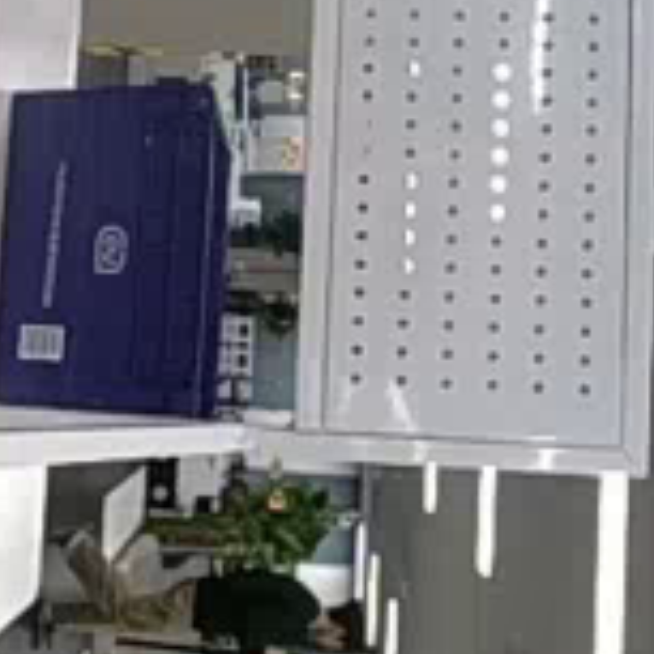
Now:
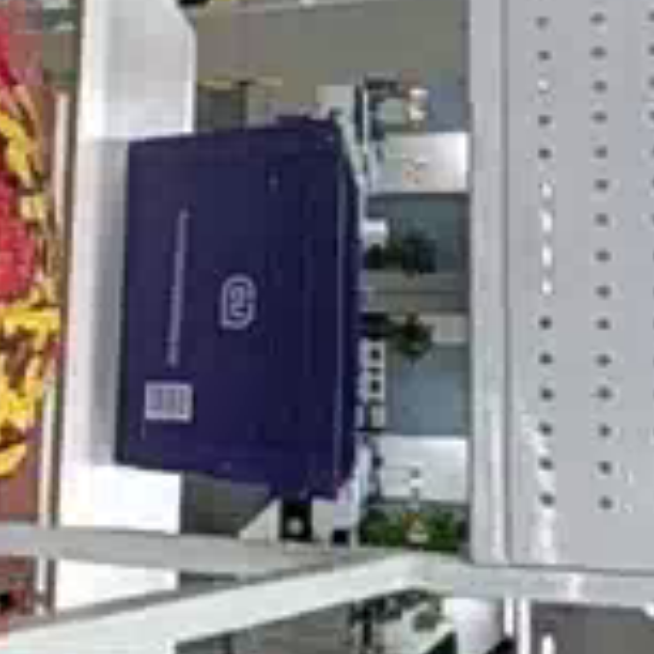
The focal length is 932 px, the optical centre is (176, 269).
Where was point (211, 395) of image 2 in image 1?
[82, 336]
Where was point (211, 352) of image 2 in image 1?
[83, 296]
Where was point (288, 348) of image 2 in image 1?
[157, 294]
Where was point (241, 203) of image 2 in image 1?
[118, 156]
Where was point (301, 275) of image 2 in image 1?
[171, 227]
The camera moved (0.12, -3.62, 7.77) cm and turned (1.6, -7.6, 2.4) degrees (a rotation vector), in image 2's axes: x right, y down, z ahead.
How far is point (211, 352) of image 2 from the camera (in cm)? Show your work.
Match in image 1: (83, 296)
Lens distortion: small
With the camera's turn undone = (83, 296) rotated by (-1.6, 7.6, -2.4) degrees = (209, 323)
Parallax in y = 323 - 352 = -29 px
Pixels from centre = 323 - 269 = 54 px
Depth = (focal length · move down - pixels from centre · move ahead) / parallax = (932 · (-3.62) - 54 · 7.77) / (-29) = (-3373.84 - 419.58) / (-29) = -3793.42 / (-29) = 130.8 cm
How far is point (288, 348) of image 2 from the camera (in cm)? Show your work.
Match in image 1: (157, 294)
Lens distortion: small
With the camera's turn undone = (157, 294) rotated by (-1.6, 7.6, -2.4) degrees = (283, 319)
Parallax in y = 319 - 348 = -29 px
Pixels from centre = 319 - 269 = 50 px
Depth = (focal length · move down - pixels from centre · move ahead) / parallax = (932 · (-3.62) - 50 · 7.77) / (-29) = (-3373.84 - 388.5) / (-29) = -3762.34 / (-29) = 129.7 cm
